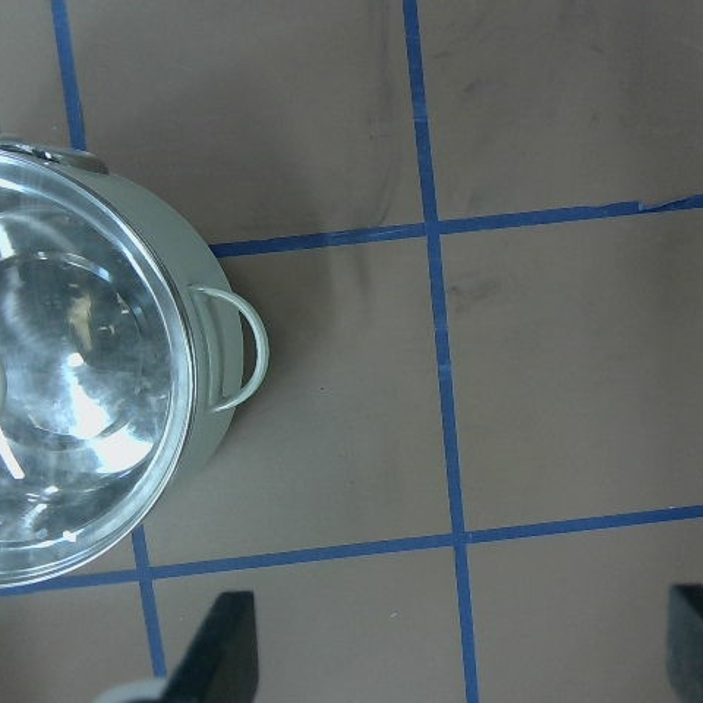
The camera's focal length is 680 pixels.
Ignoring sideways offset, the lid is ahead of the fingertips along the gripper's pointing direction by 11.8 inches.
Aiming the tool tip at the lid without moving forward requires 9.6 inches to the left and 1.2 inches up.
